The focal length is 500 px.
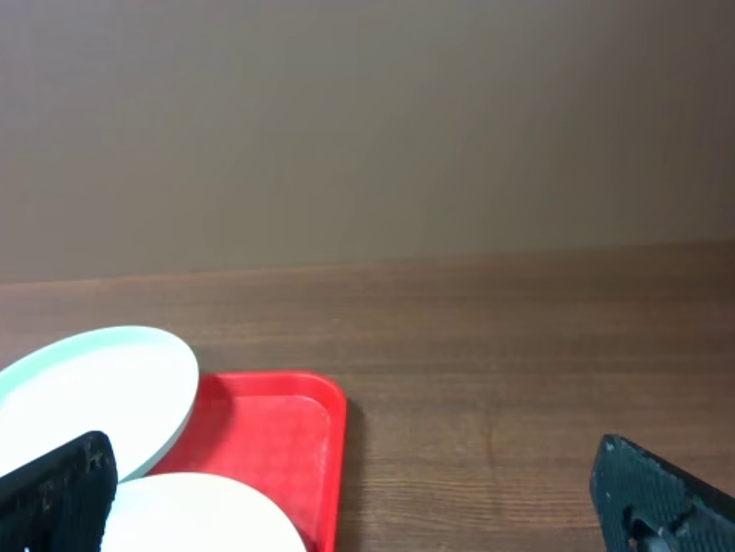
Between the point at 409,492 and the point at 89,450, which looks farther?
the point at 409,492

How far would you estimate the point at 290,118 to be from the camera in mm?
551

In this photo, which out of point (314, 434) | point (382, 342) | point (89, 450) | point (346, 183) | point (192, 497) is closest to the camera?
point (89, 450)

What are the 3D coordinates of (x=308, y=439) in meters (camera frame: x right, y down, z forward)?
(-0.042, 0.116, 0.354)

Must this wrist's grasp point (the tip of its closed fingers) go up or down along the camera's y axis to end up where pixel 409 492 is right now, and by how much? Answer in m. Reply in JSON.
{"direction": "down", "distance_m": 0.100}

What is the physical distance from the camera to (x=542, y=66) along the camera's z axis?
524 millimetres

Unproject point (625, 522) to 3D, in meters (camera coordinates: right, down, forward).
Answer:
(0.044, 0.042, 0.085)

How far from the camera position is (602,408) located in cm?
36.5

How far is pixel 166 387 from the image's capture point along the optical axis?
39.8cm

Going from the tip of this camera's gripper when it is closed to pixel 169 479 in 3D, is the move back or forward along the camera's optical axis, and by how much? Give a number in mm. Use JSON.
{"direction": "forward", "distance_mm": 200}

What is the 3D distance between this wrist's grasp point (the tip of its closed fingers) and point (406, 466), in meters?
0.253

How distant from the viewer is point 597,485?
9.5 cm

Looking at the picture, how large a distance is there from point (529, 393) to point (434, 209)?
0.900 ft

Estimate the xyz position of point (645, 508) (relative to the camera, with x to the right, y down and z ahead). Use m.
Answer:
(0.044, 0.037, 0.079)

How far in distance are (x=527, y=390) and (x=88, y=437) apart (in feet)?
1.165

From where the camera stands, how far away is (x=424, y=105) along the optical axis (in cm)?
54.3

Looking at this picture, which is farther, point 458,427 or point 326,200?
point 326,200

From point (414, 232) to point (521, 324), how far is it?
19.0 cm

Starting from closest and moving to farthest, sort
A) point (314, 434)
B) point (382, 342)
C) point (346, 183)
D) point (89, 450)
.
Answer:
point (89, 450) < point (314, 434) < point (382, 342) < point (346, 183)

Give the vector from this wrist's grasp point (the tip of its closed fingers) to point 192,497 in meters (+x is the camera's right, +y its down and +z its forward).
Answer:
(-0.101, 0.096, 0.195)

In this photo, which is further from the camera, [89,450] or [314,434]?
[314,434]

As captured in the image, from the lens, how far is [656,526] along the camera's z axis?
77mm

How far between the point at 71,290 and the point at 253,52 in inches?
14.69

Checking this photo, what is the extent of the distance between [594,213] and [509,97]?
0.177 metres

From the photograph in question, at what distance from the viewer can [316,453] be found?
0.341 meters

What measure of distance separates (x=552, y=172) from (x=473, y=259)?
0.134 meters

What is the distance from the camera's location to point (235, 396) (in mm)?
398
